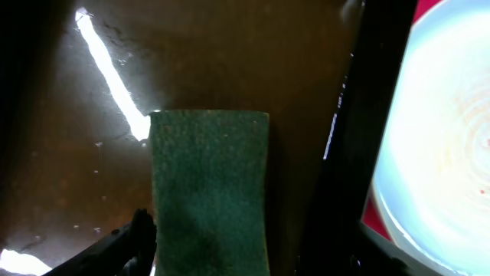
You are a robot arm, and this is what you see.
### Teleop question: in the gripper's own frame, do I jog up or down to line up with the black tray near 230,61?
Up.

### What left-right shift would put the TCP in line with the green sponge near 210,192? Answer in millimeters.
Left by 14 millimeters.

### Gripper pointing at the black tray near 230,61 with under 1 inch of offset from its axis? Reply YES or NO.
NO.

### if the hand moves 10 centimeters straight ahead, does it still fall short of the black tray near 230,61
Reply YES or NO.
NO.

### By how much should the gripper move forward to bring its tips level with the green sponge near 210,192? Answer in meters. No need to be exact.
About 0.02 meters.

